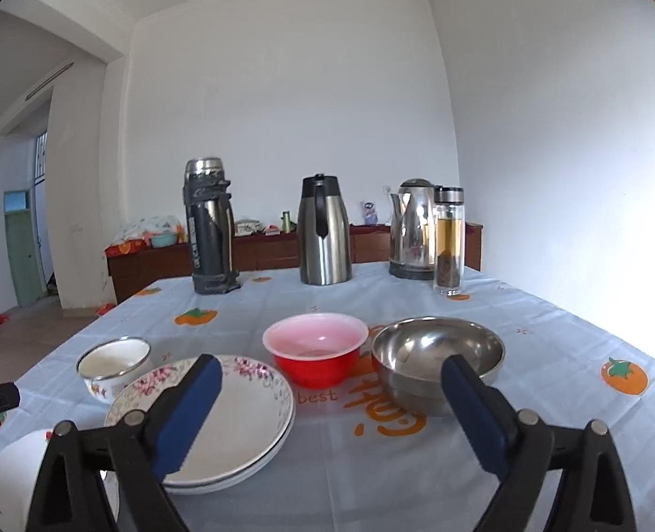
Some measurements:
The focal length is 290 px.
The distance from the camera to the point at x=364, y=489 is 0.16 meters.
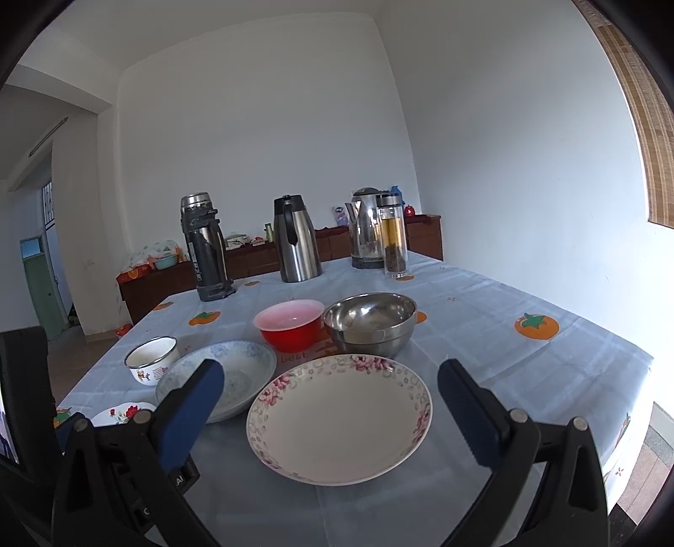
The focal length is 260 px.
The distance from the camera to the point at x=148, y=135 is 2.14 meters.
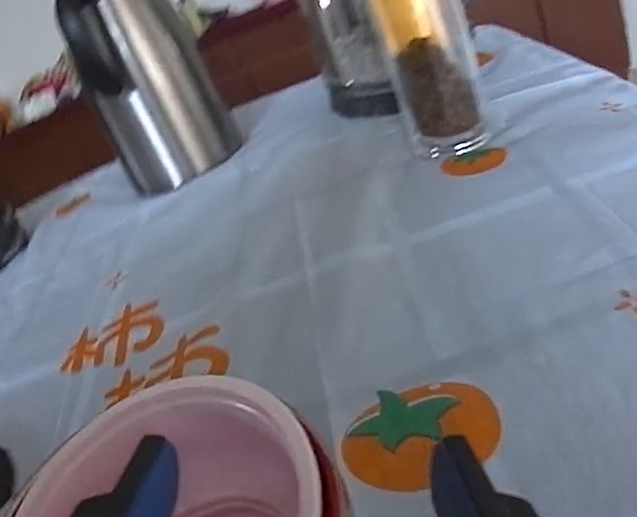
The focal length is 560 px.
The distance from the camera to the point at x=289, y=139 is 0.54 meters.
